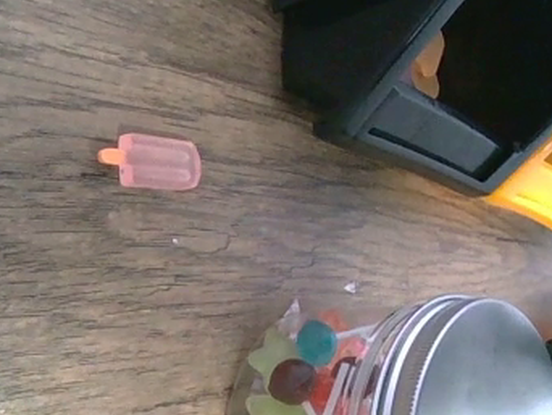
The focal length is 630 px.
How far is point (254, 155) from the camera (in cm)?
22.0
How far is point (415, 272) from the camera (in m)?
0.298
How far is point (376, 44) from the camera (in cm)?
19.7
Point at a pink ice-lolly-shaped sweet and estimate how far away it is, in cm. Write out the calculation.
Location: (150, 160)
Endpoints: (147, 188), (152, 137)
Apparent size = sqrt((152 - 147)**2 + (188 - 137)**2) = 51 px
Physical size ~ 1.5 cm
Distance from the camera = focal length * physical size / apparent size = 630 * 1.5 / 51 = 18.5 cm
